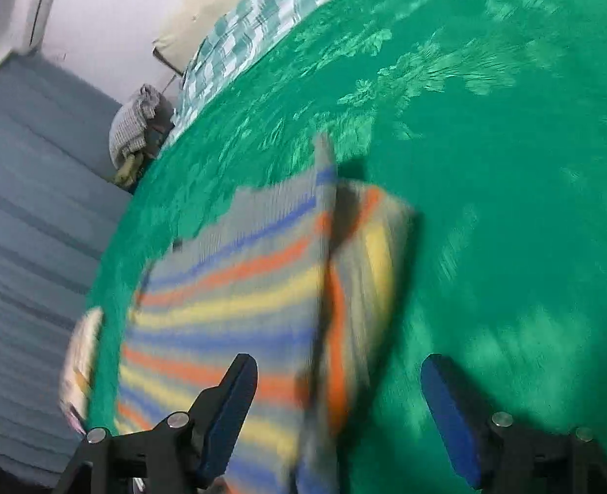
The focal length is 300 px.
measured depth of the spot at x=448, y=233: 117mm
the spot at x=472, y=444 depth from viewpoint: 55mm
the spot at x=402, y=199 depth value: 145mm
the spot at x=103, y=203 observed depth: 1890mm
